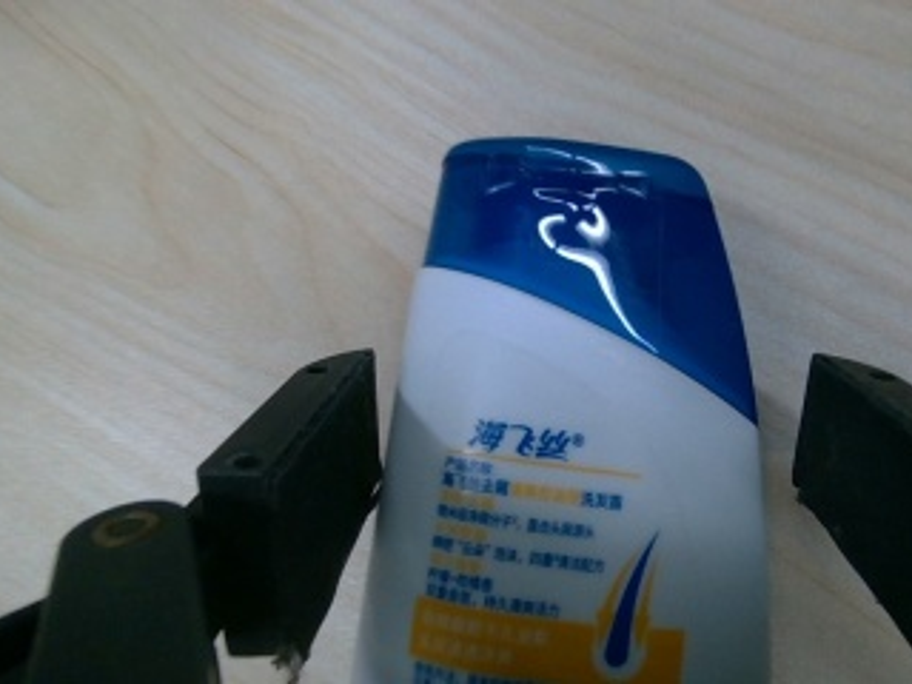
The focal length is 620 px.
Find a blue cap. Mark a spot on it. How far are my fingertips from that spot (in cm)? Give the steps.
Where the fingertips would meet: at (574, 389), depth: about 11.2 cm
Blue cap: at (631, 246), depth: about 8.4 cm
Ahead = object depth - fingertip depth = 8.4 - 11.2 = -2.8 cm
Right of the fingertips: about 0.6 cm
Down from the fingertips: about -2.1 cm
Total distance = sqrt(ahead^2 + right^2 + down^2) = sqrt((-2.8)^2 + 0.6^2 + (-2.1)^2) = 3.6 cm
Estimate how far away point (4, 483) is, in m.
0.120
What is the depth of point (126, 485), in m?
0.119
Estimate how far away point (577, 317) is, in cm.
8.2
